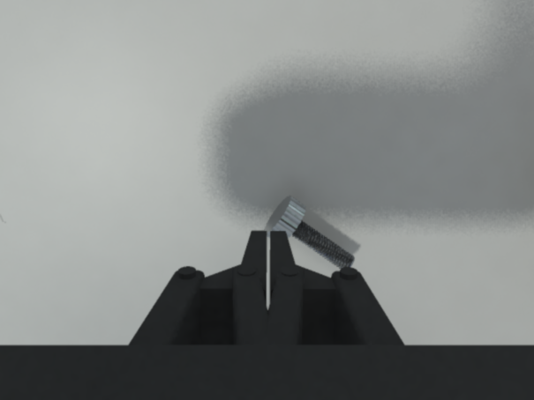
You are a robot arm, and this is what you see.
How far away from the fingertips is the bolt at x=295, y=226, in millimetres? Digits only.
33
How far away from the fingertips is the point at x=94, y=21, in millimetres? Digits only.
111
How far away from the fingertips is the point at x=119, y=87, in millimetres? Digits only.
92
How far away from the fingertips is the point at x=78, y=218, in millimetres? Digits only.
95
